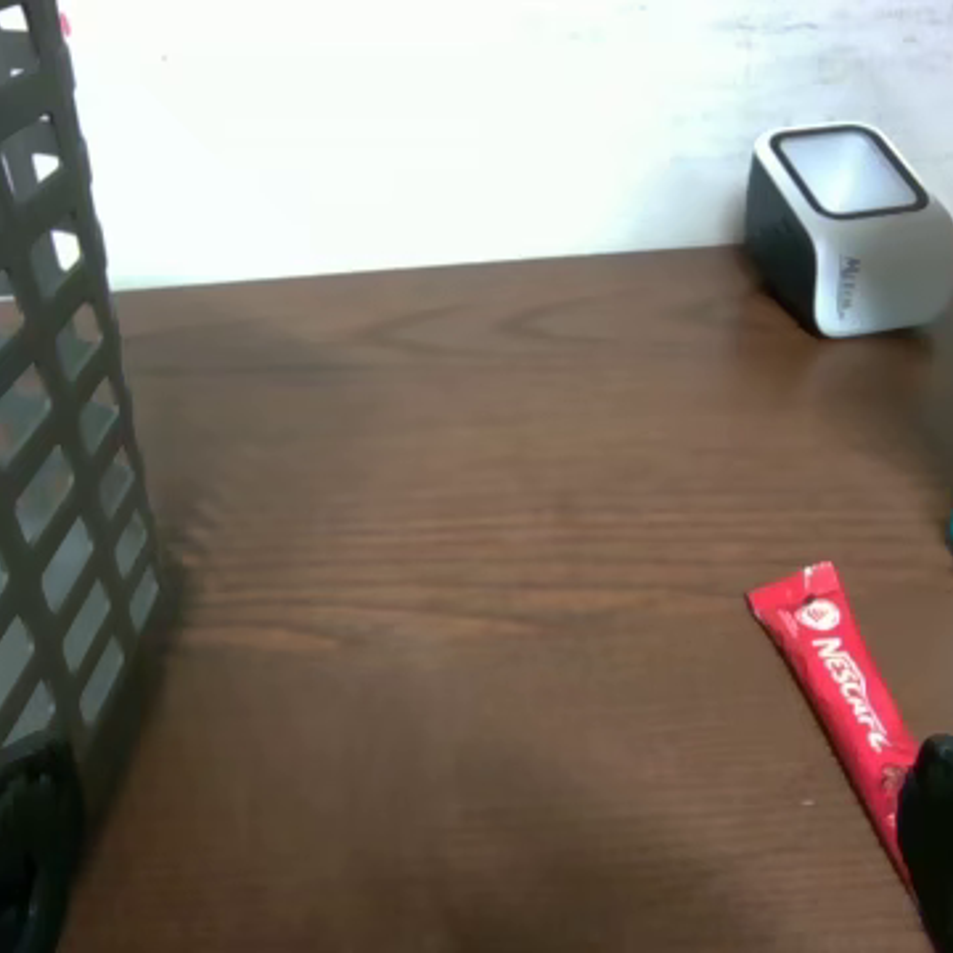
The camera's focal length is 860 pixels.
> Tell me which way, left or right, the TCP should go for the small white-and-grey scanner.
Right.
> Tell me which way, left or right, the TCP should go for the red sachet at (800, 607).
Right.
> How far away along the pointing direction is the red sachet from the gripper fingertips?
Approx. 19.0 cm.
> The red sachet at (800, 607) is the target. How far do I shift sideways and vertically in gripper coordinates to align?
Right 11.5 cm, down 10.8 cm.
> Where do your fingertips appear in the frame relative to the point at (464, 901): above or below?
Above.
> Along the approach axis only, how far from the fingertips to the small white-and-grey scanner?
Approx. 39.3 cm.
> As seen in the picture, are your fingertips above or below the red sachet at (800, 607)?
Below.
